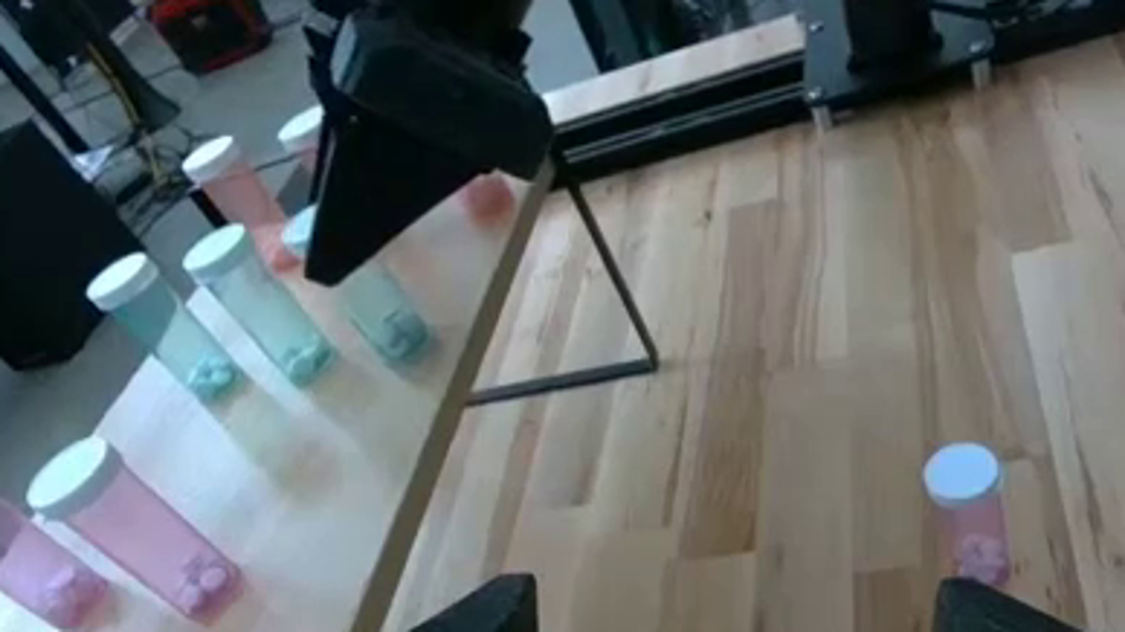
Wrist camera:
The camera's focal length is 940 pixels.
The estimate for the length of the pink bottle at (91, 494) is 6.8 cm.
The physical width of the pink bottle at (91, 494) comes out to 2.3 cm.
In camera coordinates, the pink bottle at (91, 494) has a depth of 27.4 cm.
